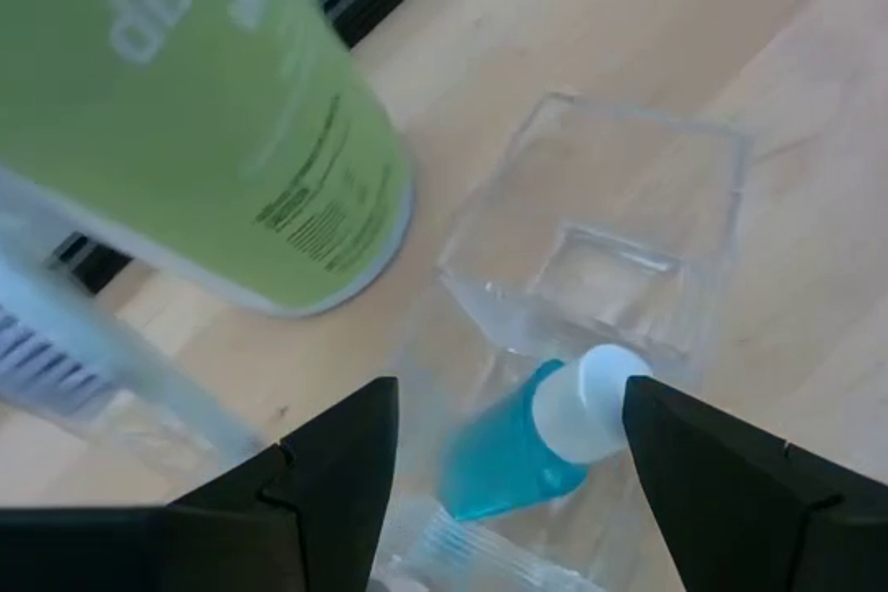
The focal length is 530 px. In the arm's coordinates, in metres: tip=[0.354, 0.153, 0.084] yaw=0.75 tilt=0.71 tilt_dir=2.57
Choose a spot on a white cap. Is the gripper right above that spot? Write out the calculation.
White cap: pixel (578, 402)
Going straight down, the gripper lands at: (519, 407)
Gap right in the image: about 0.014 m
Gap up in the image: about -0.002 m
Image right, in the arm's axes = (cos(yaw), sin(yaw)) = (cos(0.75), sin(0.75)) = (0.732, 0.682)
Image up, in the arm's axes = (-sin(yaw), cos(yaw)) = (-0.682, 0.732)
Move = gap right * image right + gap up * image up = 0.014 * (0.732, 0.682) + (-0.002) * (-0.682, 0.732) = (0.012, 0.008) m
New position = tip + move = (0.354, 0.153) + (0.012, 0.008) = (0.366, 0.161) m
Length of the move = sqrt(0.012^2 + 0.008^2) = 0.014 m
Lined up (within 0.02 m)? 0.014 < 0.02, so yes
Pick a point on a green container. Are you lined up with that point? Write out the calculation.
Green container: pixel (180, 115)
Going straight down, the gripper lands at: (519, 407)
Gap right in the image: about -0.071 m
Gap up in the image: about 0.062 m
Image right, in the arm's axes = (cos(yaw), sin(yaw)) = (cos(0.75), sin(0.75)) = (0.732, 0.682)
Image up, in the arm's axes = (-sin(yaw), cos(yaw)) = (-0.682, 0.732)
Move = gap right * image right + gap up * image up = -0.071 * (0.732, 0.682) + 0.062 * (-0.682, 0.732) = (-0.094, -0.003) m
New position = tip + move = (0.354, 0.153) + (-0.094, -0.003) = (0.260, 0.150) m
Length of the move = sqrt((-0.094)^2 + (-0.003)^2) = 0.094 m
Lined up (within 0.02 m)? 0.094 >= 0.02, so no
